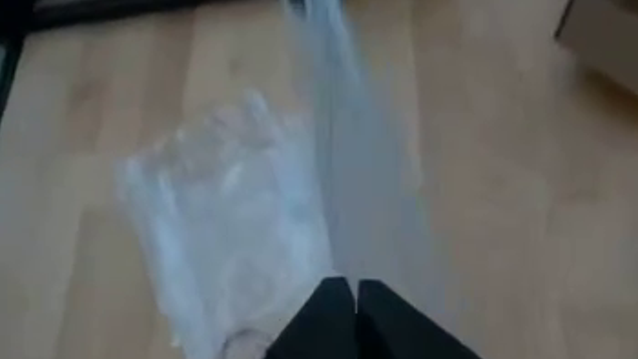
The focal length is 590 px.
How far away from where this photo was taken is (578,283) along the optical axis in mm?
412

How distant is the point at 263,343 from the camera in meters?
0.43

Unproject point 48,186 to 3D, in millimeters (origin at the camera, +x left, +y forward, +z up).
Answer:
(253, 538, -7)

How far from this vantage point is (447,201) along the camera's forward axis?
45.9cm

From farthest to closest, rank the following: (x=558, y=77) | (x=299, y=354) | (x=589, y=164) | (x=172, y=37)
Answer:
1. (x=172, y=37)
2. (x=558, y=77)
3. (x=589, y=164)
4. (x=299, y=354)

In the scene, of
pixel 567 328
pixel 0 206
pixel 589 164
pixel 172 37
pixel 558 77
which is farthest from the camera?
pixel 172 37

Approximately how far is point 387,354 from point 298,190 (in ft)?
1.34

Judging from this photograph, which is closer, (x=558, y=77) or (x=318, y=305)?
(x=318, y=305)

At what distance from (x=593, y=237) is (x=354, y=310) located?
38.6 cm

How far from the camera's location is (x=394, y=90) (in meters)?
0.52

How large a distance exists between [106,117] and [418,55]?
11.74 inches

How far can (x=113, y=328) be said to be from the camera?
0.46 m

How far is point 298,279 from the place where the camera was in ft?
1.47

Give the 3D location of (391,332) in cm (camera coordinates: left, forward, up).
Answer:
(-1.0, 8.0, -2.1)

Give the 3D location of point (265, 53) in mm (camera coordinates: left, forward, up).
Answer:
(52, 562, 118)

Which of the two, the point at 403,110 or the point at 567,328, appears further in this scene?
the point at 403,110

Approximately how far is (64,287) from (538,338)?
372 millimetres

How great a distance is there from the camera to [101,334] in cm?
45.7

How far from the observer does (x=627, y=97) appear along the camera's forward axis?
18.62 inches

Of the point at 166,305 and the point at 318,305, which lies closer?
the point at 318,305

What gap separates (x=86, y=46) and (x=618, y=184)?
0.52 metres

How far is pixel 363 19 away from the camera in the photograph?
0.56 m

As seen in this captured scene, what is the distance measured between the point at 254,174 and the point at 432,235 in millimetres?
156
